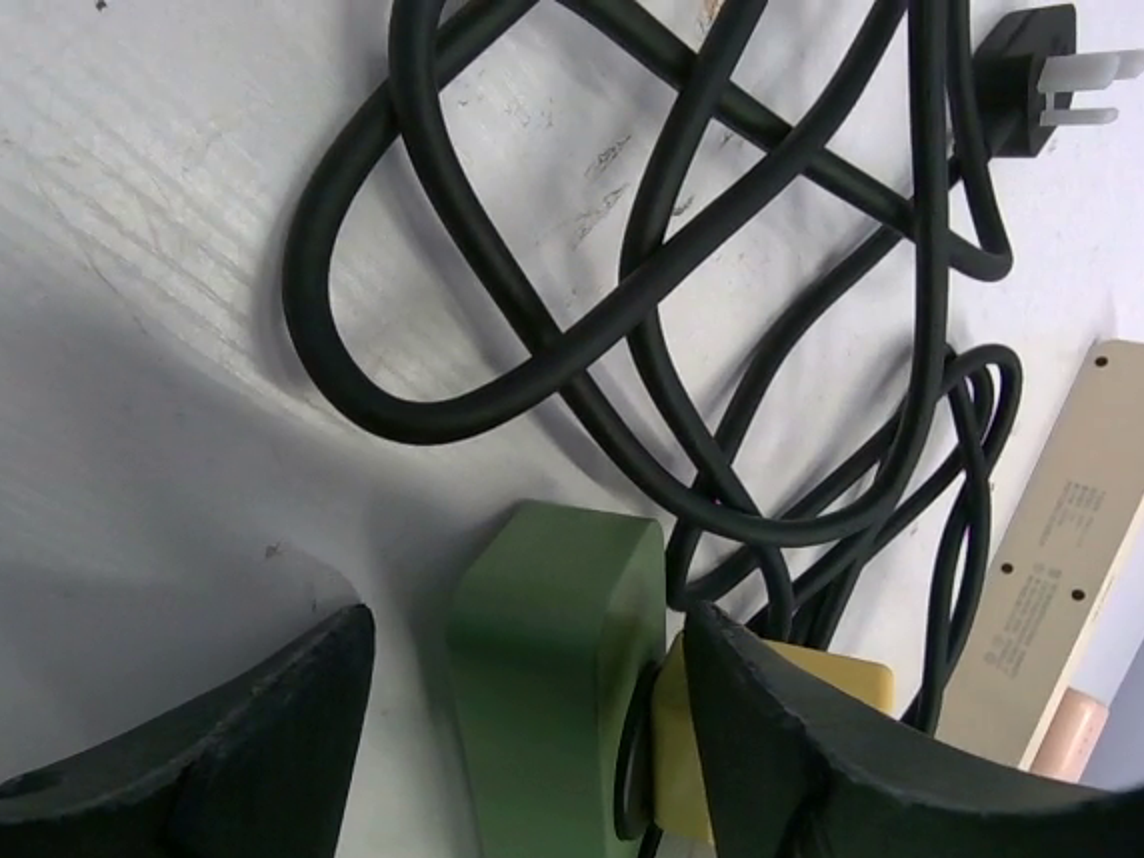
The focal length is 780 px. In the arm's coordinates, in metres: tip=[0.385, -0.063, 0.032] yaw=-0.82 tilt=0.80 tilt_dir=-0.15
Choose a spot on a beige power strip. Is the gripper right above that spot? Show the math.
Beige power strip: pixel (1131, 405)
Going straight down, the gripper lands at: (529, 615)
Offset right in the picture ≈ 0.350 m
Offset up in the picture ≈ -0.018 m (measured in the arm's xy plane; from this camera angle, the point appears above the landing spot)
Picture right, in the arm's axes = (cos(yaw), sin(yaw)) = (cos(-0.82), sin(-0.82)) = (0.682, -0.731)
Picture up, in the arm's axes = (-sin(yaw), cos(yaw)) = (0.731, 0.682)
Move = offset right · picture right + offset up · picture up = 0.350 · (0.682, -0.731) + (-0.018) · (0.731, 0.682) = (0.226, -0.268) m
Goal = tip + move = (0.385, -0.063) + (0.226, -0.268) = (0.611, -0.331) m
Length of the move = √(0.226² + (-0.268)²) = 0.351 m
Lined up (within 0.02 m)? 0.351 ≥ 0.02, so no
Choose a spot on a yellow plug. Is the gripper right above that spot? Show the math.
Yellow plug: pixel (683, 815)
Going straight down, the gripper lands at: (529, 615)
Offset right in the picture ≈ 0.021 m
Offset up in the picture ≈ -0.044 m
Picture right, in the arm's axes = (cos(yaw), sin(yaw)) = (cos(-0.82), sin(-0.82)) = (0.682, -0.731)
Picture up, in the arm's axes = (-sin(yaw), cos(yaw)) = (0.731, 0.682)
Move = offset right · picture right + offset up · picture up = 0.021 · (0.682, -0.731) + (-0.044) · (0.731, 0.682) = (-0.018, -0.045) m
Goal = tip + move = (0.385, -0.063) + (-0.018, -0.045) = (0.367, -0.108) m
Length of the move = √((-0.018)² + (-0.045)²) = 0.048 m
Lined up (within 0.02 m)? 0.048 ≥ 0.02, so no
